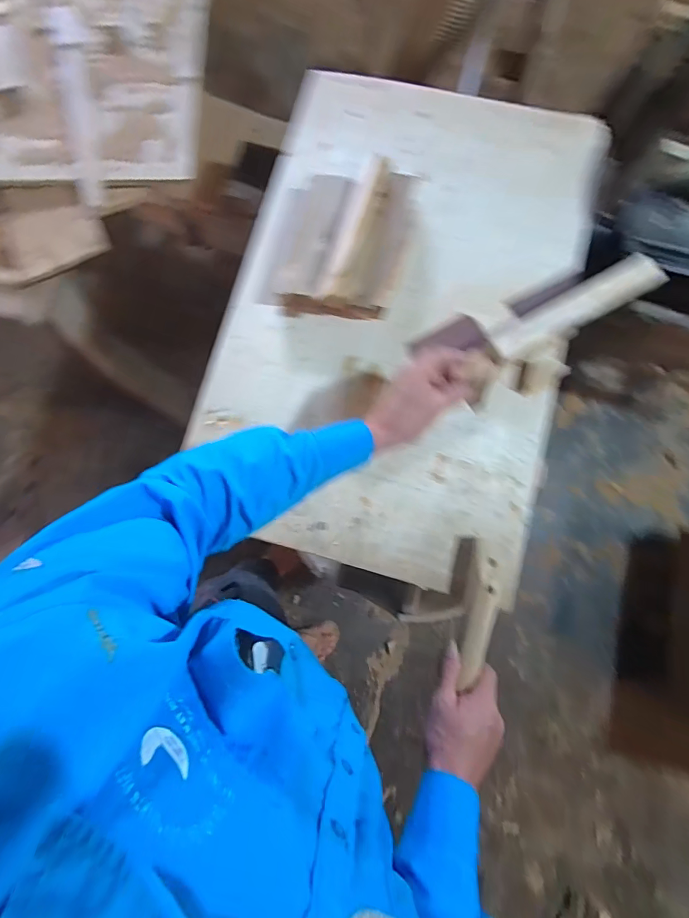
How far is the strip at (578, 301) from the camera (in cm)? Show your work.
Opposite edges: (494, 351), (657, 264)
Actual size ≈ 26.9 cm
Apparent size = √((657 - 494)² + (351 - 264)²) = 185 px
Focal length ≈ 420 px
Depth = focal length · actual size / apparent size = 420 · 26.9 / 185 = 61.1 cm
